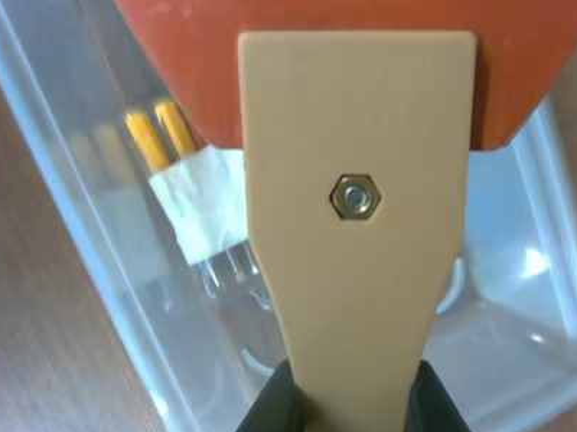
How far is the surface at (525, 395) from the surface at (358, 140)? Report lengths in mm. Straight line: 322 mm.
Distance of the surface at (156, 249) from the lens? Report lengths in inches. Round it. Estimated at 11 in.
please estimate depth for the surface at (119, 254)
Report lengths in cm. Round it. Roughly 29 cm from the viewpoint.
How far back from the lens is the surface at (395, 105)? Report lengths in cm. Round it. Approximately 7 cm.
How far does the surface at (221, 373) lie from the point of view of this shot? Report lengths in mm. Estimated at 301 mm.
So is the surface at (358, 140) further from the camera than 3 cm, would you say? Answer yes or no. yes
